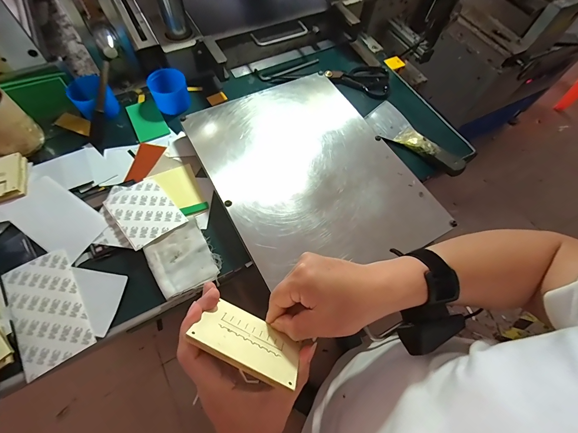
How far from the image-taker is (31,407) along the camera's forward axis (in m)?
1.03

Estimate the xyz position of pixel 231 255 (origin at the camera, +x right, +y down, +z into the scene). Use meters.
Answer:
(-0.084, 0.058, 0.415)

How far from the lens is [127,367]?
1.06 metres

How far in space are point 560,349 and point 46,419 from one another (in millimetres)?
1500

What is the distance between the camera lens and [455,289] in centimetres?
27.7

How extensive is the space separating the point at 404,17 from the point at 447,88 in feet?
2.78

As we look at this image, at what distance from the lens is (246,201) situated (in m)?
0.42

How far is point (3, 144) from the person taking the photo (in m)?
0.44

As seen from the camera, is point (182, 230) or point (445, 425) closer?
point (445, 425)

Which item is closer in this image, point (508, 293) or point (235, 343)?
point (235, 343)

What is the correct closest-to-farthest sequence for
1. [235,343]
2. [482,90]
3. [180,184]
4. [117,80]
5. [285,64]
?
[235,343]
[180,184]
[117,80]
[285,64]
[482,90]

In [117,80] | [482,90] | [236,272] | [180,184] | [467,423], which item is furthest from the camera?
[482,90]

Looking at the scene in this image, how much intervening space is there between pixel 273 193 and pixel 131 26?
1.469 feet

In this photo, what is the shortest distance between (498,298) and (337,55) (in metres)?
0.57

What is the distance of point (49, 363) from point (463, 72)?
5.508ft

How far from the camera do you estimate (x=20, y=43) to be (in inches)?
16.91

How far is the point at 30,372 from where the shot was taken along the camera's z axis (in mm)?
334

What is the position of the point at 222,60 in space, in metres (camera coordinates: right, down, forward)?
(-0.116, -0.273, 0.497)

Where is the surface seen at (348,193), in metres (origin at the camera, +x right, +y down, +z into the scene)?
(0.091, -0.036, 0.435)

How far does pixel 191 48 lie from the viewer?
52.8cm

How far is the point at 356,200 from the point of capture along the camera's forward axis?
1.414 feet

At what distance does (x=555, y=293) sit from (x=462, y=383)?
12.7 cm
